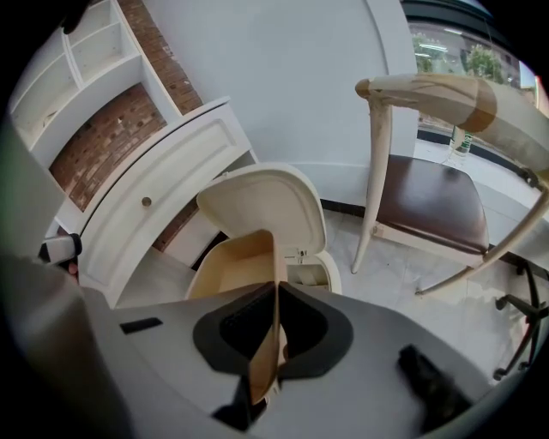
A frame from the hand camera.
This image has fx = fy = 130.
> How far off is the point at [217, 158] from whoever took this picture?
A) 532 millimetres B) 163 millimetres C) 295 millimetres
C
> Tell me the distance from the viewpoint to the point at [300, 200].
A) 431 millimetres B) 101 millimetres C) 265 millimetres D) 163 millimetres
D
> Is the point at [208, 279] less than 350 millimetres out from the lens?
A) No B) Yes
B
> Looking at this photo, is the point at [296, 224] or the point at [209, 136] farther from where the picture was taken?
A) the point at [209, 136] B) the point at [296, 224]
A
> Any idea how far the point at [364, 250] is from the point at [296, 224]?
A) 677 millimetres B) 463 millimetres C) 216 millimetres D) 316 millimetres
D
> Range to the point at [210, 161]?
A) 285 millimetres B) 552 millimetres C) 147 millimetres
A
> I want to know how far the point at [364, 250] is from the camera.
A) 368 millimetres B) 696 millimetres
A
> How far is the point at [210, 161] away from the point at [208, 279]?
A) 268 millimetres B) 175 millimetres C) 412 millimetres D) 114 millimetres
A
